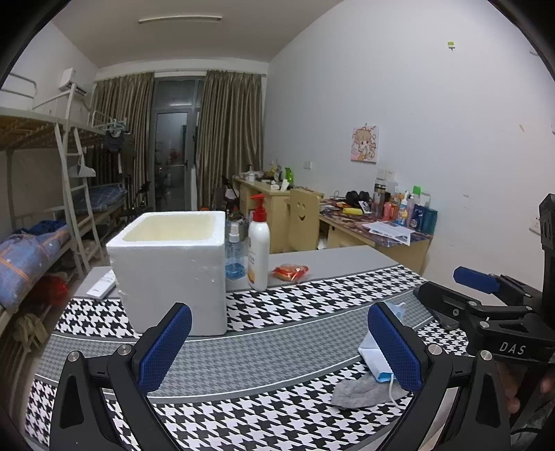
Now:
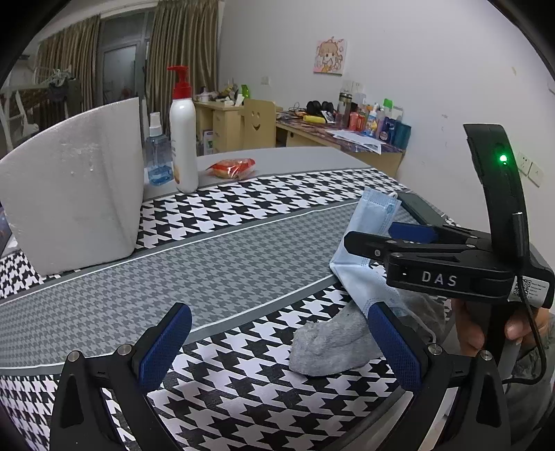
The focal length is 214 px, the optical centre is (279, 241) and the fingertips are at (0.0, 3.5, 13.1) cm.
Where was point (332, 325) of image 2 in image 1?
[356, 382]
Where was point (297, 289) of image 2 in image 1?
[337, 363]
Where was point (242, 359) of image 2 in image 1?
[304, 400]
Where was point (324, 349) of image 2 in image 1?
[351, 393]
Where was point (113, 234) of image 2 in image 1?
[217, 320]
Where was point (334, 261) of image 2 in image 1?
[361, 346]
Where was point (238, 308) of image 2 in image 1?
[302, 373]
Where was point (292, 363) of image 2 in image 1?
[333, 400]
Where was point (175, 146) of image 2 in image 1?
[254, 257]
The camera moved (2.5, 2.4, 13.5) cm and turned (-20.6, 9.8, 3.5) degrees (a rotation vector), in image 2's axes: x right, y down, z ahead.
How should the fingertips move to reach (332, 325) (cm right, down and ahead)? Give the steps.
Same point in image 1: (356, 382)
Lens distortion: too large to triangulate
Estimated depth: about 13.5 cm
Right of the camera: about 3.7 cm
Down from the camera: about 5.8 cm
Offset = (right, down, depth) - fingertips = (3.7, 5.8, 13.5) - (0.0, 3.5, 13.1) = (3.7, 2.3, 0.4) cm
If I closed now, would that point be between the fingertips? no
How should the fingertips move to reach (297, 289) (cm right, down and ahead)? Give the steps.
Same point in image 1: (337, 363)
Lens distortion: too large to triangulate
Estimated depth: about 19.4 cm
Right of the camera = (x - centre x) * depth / focal length = (297 - 279) * 19.4 / 214 = 1.6 cm
Down from the camera = (y - centre y) * depth / focal length = (289 - 241) * 19.4 / 214 = 4.4 cm
Offset = (right, down, depth) - fingertips = (1.6, 4.4, 19.4) - (0.0, 3.5, 13.1) = (1.6, 0.9, 6.3) cm
If I closed now, would that point be between the fingertips? no
